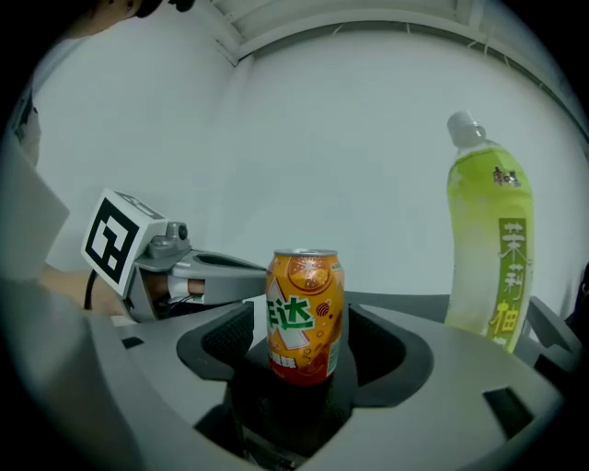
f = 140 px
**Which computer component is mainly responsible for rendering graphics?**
The GPU

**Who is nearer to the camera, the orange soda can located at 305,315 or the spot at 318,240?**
orange soda can located at 305,315

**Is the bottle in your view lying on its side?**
No, it's upright

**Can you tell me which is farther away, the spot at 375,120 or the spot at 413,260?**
spot at 375,120

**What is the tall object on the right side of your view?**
A green-labeled drink bottle

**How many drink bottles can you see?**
One

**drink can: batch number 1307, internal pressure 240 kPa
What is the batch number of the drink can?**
1307

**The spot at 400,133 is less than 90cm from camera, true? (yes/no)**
Yes

